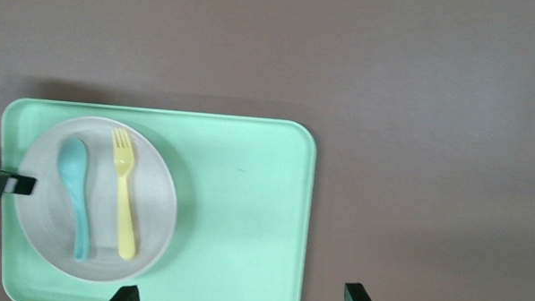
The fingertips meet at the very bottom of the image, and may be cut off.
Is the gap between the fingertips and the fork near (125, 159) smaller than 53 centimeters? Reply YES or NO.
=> YES.
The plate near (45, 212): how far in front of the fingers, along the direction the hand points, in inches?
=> Roughly 10.1 inches.
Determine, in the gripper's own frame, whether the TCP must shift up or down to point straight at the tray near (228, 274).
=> Down.
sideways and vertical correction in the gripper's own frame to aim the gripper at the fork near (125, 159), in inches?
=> 5.9 inches left; 1.5 inches up.
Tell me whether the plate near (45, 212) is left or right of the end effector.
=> Left.
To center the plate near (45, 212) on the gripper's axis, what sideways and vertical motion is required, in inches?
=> 10.1 inches left; 1.1 inches down.
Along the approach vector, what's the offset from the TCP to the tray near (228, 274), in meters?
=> Roughly 0.243 meters.
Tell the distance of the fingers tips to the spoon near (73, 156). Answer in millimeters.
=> Roughly 325 millimeters.
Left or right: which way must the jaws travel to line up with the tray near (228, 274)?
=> Left.
